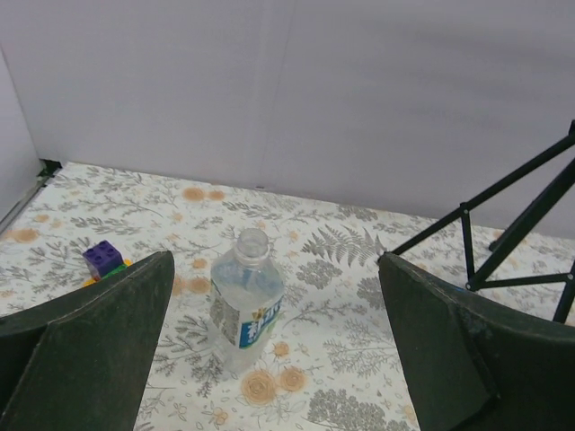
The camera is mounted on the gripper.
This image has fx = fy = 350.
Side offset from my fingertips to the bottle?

left by 2.9 cm

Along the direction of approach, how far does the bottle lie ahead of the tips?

approximately 6.8 cm

